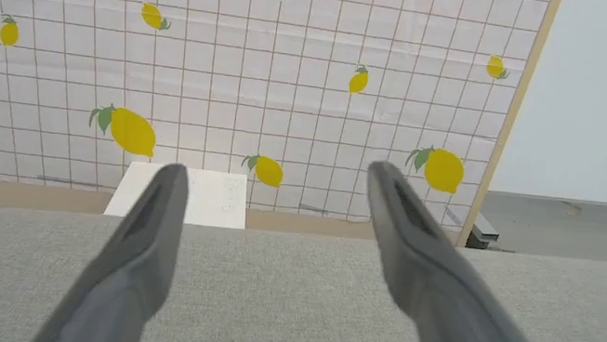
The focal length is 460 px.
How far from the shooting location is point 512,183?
1.179m

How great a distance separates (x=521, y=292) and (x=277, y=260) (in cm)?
18.1

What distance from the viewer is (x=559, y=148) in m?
1.146

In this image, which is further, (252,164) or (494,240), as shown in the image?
(494,240)

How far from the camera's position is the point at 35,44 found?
71.6cm

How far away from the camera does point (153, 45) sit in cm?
74.0

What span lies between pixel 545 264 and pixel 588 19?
2.664ft

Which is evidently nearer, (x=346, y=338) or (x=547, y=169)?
(x=346, y=338)

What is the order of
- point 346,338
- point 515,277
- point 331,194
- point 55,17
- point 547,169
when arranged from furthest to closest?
point 547,169, point 331,194, point 55,17, point 515,277, point 346,338

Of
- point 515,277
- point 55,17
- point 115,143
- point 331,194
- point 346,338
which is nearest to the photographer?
point 346,338

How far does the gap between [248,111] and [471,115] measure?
1.340ft

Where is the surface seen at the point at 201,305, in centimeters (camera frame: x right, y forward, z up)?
(-6.2, 27.7, -8.1)

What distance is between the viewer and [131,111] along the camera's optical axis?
2.602 feet

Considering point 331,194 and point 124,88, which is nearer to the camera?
point 124,88

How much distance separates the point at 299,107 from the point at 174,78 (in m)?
0.228

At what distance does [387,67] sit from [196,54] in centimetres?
33.0

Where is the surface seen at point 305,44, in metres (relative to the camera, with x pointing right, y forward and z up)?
(0.002, 0.771, 0.218)

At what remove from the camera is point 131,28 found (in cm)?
72.3

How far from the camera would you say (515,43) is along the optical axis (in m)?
0.810

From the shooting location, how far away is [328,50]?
780 millimetres

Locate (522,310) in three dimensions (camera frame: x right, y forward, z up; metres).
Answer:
(0.149, 0.332, -0.095)

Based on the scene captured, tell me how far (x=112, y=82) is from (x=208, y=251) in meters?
0.548

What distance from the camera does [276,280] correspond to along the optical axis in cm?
31.4
